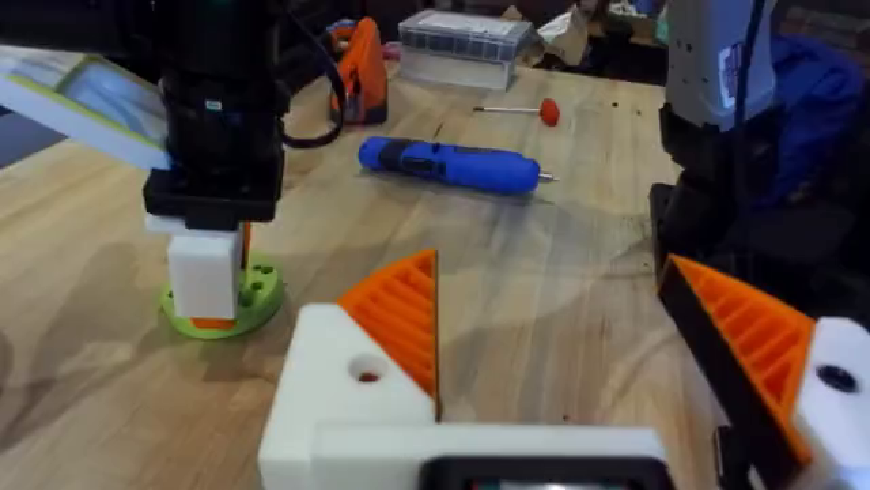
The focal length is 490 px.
The blue screwdriver at (x=496, y=170) less wide than 2 cm?
(A) Yes (B) No
B
How long does the blue screwdriver at (x=496, y=170) measure from end to end?
(A) 4 cm (B) 23 cm (C) 7 cm (D) 13 cm
B
